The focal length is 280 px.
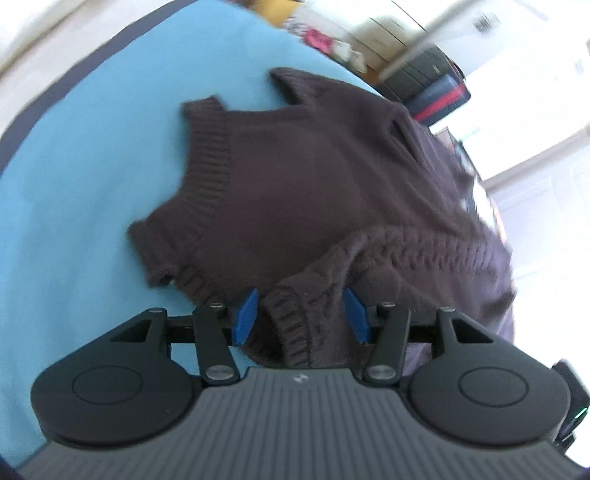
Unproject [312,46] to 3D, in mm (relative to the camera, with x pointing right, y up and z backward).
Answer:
(74, 1039, -1280)

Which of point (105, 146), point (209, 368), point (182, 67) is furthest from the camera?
point (182, 67)

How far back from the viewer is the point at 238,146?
0.214m

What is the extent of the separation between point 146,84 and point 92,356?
238 millimetres

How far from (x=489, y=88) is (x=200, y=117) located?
4.810ft

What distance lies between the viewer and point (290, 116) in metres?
0.258

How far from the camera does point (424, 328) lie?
86mm

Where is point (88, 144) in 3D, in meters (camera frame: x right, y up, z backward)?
(-0.160, 0.068, -0.156)

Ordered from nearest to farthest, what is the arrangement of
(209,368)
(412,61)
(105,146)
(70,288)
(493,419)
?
(493,419) < (209,368) < (70,288) < (105,146) < (412,61)

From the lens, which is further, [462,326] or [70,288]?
[70,288]

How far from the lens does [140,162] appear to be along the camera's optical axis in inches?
6.97

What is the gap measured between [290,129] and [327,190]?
0.071 metres

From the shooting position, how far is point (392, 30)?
1.347 m

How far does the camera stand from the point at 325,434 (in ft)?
0.146

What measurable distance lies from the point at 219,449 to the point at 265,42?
1.350ft

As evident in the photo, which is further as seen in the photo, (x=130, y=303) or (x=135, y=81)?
(x=135, y=81)

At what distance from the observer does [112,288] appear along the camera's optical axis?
0.455 feet

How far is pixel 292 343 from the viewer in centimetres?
14.2

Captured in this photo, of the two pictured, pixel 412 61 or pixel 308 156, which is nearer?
pixel 308 156

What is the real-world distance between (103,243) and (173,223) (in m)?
0.050

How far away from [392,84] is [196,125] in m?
1.301

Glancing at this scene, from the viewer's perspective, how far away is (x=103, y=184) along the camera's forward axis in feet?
0.511

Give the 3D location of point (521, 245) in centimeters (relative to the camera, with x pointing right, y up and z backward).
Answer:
(150.5, -8.0, -142.8)
